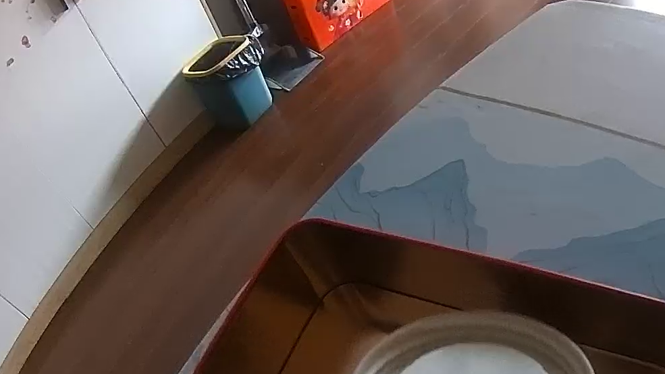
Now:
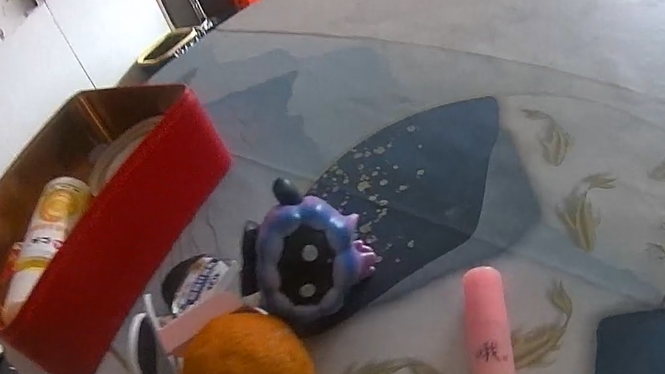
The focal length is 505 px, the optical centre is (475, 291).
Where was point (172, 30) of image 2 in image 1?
[220, 37]
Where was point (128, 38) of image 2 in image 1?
[170, 46]
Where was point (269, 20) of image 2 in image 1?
[549, 93]
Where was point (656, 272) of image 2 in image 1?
out of view
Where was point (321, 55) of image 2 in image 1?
out of view
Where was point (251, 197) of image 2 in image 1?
out of view
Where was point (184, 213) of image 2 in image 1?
out of view
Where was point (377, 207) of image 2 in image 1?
out of view
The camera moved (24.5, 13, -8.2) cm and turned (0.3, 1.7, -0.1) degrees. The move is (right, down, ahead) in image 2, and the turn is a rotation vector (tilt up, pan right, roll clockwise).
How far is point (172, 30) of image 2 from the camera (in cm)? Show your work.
Match in image 1: (220, 37)
Lens distortion: too large to triangulate
Depth by eye ≈ 160.1 cm
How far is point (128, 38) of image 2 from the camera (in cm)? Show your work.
Match in image 1: (170, 46)
Lens distortion: too large to triangulate
Depth by eye ≈ 142.3 cm
